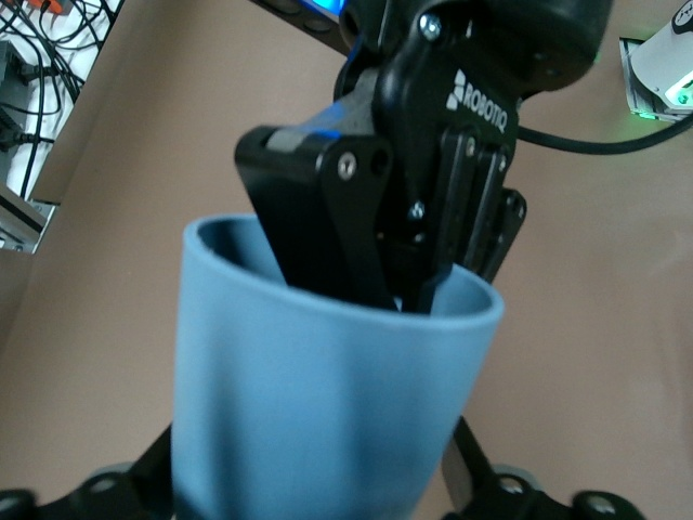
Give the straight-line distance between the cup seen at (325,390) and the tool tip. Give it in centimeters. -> 7.9 centimeters.
